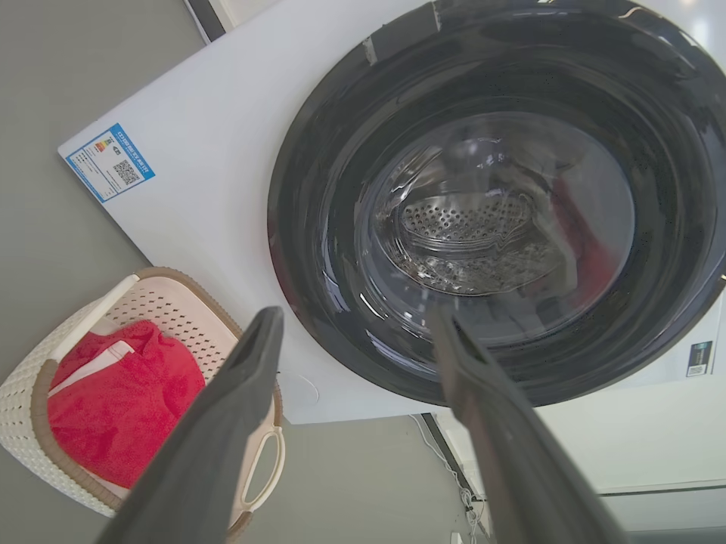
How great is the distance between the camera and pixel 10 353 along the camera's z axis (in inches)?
15.65

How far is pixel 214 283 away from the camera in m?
0.54

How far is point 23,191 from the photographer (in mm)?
464

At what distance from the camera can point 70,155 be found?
480 mm

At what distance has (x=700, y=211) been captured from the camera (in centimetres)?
33.7

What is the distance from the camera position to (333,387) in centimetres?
60.2

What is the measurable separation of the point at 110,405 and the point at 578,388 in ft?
1.87

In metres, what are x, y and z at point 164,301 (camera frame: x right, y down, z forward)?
(-0.252, 0.037, 0.462)

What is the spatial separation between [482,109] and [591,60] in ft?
0.30

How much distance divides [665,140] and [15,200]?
0.71 m

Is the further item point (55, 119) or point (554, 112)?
point (55, 119)

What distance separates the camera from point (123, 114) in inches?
17.21

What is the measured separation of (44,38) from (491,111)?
67.1 cm

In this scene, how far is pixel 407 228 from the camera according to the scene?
1.515 ft

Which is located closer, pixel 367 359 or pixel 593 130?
pixel 593 130

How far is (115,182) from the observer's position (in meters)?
0.49

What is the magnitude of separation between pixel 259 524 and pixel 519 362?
1.759 ft

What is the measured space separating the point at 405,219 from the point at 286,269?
0.16 meters

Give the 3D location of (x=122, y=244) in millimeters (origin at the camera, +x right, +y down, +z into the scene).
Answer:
(-371, -43, 564)

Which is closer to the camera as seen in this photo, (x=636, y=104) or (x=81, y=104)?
(x=636, y=104)

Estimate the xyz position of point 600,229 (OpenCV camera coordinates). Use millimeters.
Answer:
(249, -45, 386)
